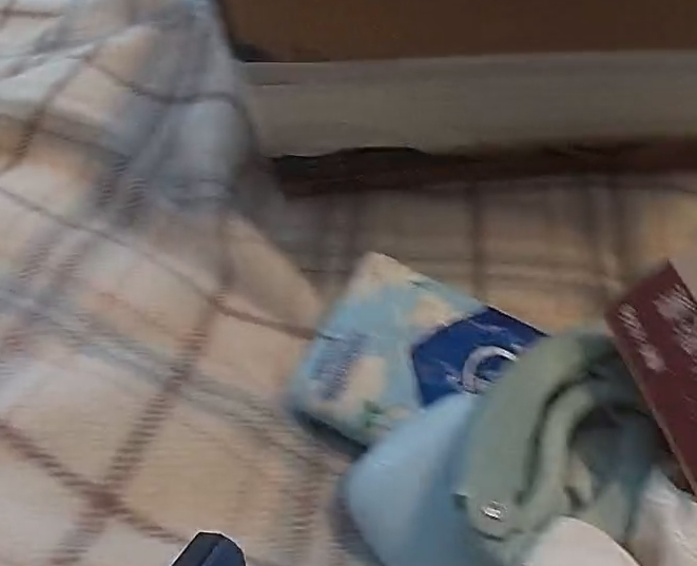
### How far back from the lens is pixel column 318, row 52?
Approx. 19.9 centimetres

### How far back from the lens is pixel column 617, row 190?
Approx. 23.6 centimetres

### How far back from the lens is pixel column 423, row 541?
Approx. 14.1 centimetres

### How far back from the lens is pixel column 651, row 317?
Approx. 15.3 centimetres

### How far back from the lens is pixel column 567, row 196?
Approx. 23.8 centimetres

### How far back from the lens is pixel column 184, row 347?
Approx. 18.6 centimetres

